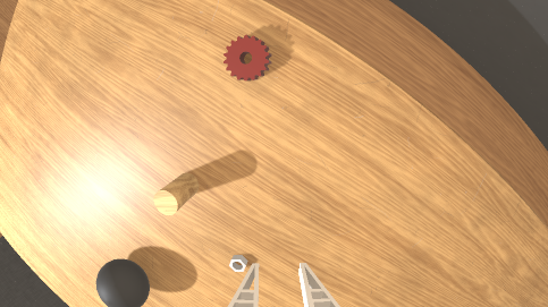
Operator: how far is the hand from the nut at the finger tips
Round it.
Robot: 6 inches
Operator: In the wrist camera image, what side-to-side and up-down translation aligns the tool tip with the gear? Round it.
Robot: Left by 1 inch, up by 5 inches
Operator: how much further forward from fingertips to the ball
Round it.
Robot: 4 inches
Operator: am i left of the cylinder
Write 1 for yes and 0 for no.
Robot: 0
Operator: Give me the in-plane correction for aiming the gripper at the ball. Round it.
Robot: Left by 6 inches, down by 4 inches
